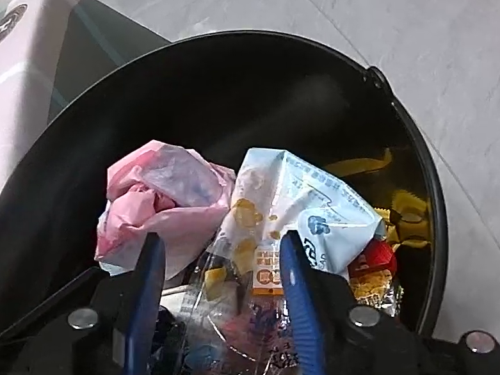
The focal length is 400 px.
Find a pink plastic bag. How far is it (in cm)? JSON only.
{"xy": [162, 191], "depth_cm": 15.9}
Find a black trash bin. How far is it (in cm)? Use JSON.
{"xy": [230, 93], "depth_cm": 21.5}
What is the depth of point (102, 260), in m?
0.162
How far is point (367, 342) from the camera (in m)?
0.069
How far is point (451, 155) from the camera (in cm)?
51.8
